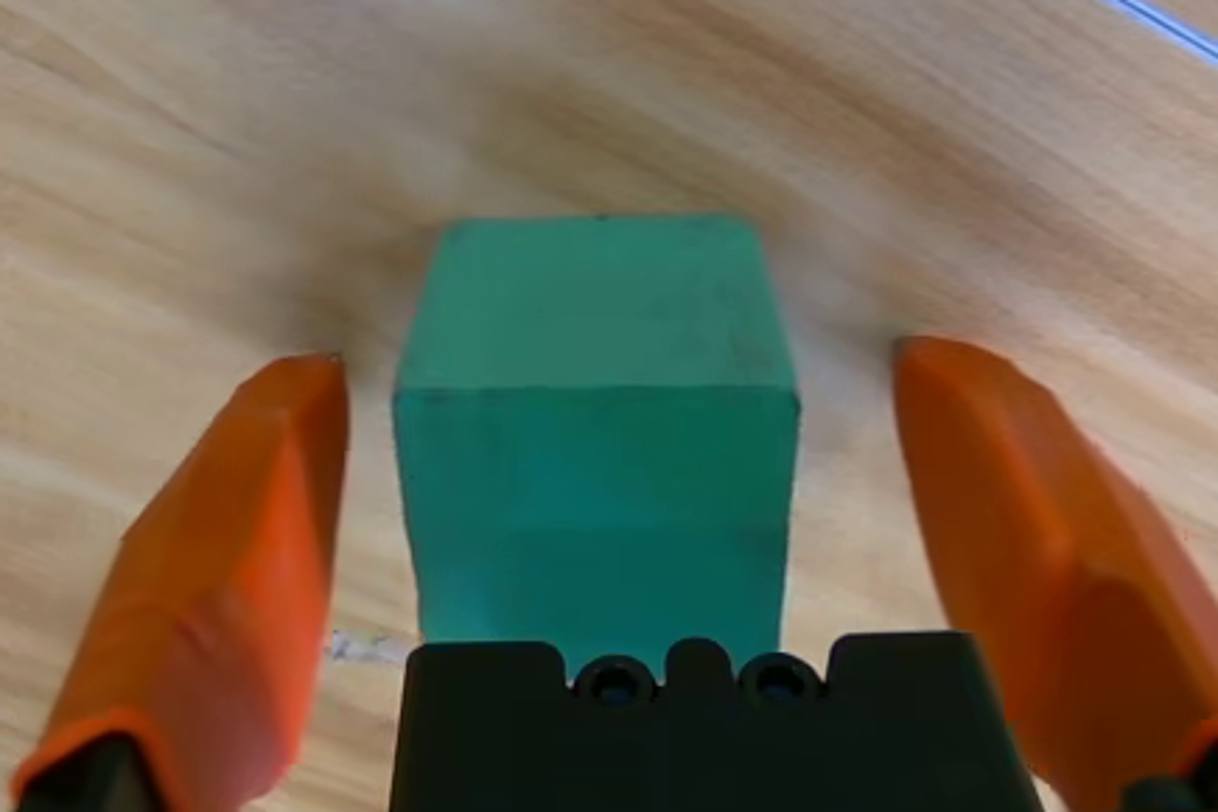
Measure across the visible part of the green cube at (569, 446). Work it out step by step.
Physical size ≈ 3.9 cm
Edges: (399, 450), (796, 441)
Apparent size = √((796 − 399)² + (450 − 441)²) = 397 px
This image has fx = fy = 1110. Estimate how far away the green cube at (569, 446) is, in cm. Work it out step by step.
Distance = focal length × physical size ÷ apparent size = 1110 × 3.9 ÷ 397 = 10.9 cm
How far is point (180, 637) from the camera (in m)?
0.095
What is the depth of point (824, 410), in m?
0.154
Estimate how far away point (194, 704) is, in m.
0.094
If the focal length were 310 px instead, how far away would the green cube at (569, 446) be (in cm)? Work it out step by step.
Distance = focal length × physical size ÷ apparent size = 310 × 3.9 ÷ 397 = 3.0 cm
